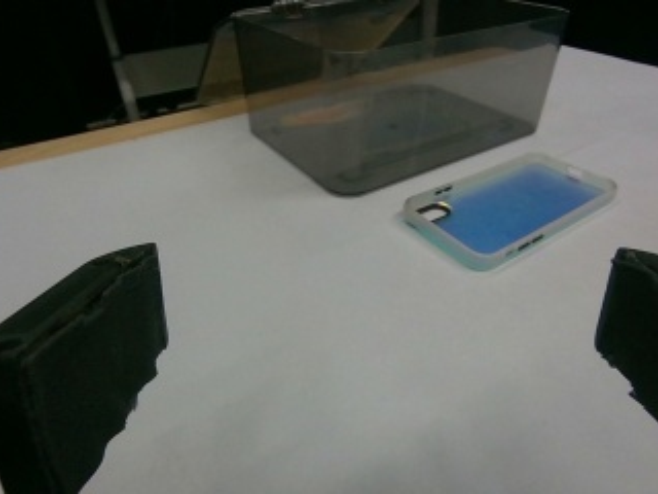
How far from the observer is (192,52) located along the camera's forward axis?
1.66m

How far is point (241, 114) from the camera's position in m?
0.45

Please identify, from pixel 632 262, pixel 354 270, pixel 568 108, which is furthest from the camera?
pixel 568 108

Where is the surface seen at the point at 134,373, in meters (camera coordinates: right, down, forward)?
(-0.034, 0.022, 0.078)

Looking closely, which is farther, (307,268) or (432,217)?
(432,217)

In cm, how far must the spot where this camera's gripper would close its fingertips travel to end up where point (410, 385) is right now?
10.0

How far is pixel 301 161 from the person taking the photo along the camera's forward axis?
1.128 ft

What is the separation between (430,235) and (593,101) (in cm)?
31.7

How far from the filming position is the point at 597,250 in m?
0.27

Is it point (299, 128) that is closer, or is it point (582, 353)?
point (582, 353)

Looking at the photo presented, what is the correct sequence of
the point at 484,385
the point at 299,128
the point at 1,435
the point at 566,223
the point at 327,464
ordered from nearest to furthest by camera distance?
the point at 1,435, the point at 327,464, the point at 484,385, the point at 566,223, the point at 299,128

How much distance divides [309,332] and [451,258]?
0.325 ft

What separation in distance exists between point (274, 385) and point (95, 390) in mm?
135

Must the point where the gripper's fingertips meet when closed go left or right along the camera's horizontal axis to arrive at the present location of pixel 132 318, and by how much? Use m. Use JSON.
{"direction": "left", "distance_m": 0.046}

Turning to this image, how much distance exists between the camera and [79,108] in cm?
153.5

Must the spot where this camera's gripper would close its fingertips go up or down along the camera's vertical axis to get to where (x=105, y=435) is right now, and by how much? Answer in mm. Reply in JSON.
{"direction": "down", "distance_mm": 22}

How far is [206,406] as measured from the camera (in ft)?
0.62

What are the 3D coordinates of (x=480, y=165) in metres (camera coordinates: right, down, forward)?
(0.122, -0.066, 0.357)

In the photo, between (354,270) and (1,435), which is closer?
(1,435)

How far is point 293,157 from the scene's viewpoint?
35.3cm

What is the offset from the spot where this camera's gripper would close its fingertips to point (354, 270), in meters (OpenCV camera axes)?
(0.003, 0.006, 0.144)

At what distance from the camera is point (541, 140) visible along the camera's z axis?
0.39 meters

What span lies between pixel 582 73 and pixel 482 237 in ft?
1.32

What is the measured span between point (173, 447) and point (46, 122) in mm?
1697

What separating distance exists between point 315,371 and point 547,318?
0.396 feet

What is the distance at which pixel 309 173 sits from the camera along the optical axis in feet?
1.12

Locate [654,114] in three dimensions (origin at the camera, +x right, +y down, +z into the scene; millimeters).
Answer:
(323, -132, 431)
